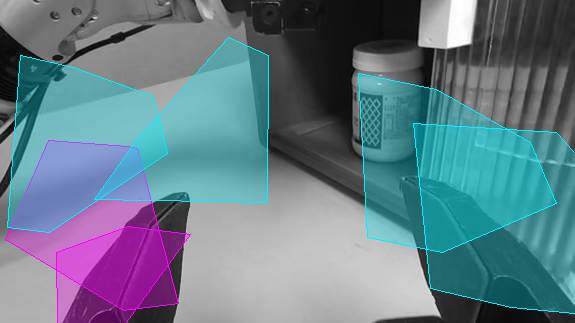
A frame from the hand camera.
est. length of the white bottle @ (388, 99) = 9 centimetres.
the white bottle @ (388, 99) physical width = 5 centimetres.
